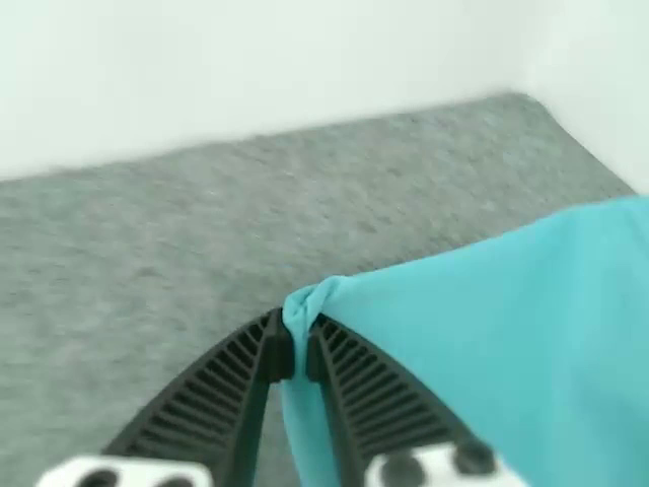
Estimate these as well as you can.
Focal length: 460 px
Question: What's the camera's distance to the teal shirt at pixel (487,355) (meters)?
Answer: 0.178 m.

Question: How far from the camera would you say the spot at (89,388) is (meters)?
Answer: 0.175 m.

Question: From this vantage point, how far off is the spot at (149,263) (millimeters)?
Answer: 200 mm.

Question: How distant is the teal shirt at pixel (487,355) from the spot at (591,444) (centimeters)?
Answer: 5.0 cm.

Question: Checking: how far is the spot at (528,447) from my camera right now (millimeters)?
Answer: 167 mm.

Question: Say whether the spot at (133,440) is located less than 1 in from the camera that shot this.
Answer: No.

